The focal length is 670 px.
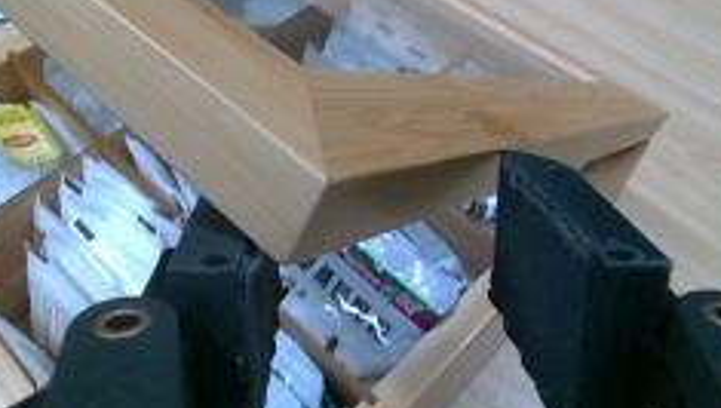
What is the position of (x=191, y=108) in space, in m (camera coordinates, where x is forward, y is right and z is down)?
(0.081, -0.021, -0.012)

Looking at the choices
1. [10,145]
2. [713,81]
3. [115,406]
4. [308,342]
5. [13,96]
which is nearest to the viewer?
[115,406]

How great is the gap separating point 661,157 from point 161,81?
12.82 inches

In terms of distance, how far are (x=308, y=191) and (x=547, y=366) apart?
0.120 feet

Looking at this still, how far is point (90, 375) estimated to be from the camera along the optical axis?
61 millimetres

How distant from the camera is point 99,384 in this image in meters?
0.06

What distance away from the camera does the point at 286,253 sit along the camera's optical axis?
0.259 feet

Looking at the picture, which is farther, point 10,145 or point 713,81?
point 713,81

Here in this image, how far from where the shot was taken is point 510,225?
0.304ft

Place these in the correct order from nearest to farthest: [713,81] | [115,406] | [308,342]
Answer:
[115,406]
[308,342]
[713,81]

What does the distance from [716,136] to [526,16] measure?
129 mm

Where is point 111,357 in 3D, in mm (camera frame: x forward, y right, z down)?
(63, -24, 14)

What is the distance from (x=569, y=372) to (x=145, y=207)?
0.18m

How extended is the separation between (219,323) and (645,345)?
46 mm

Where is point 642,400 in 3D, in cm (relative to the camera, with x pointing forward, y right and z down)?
(7.6, 3.1, 2.1)

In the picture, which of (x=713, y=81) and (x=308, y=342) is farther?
(x=713, y=81)

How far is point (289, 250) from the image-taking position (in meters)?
0.08

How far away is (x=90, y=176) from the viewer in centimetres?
23.9

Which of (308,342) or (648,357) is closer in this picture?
(648,357)

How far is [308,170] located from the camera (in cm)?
7.4

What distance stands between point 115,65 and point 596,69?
1.156 ft

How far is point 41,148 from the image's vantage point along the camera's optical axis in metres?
0.27

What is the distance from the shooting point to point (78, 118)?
267 millimetres
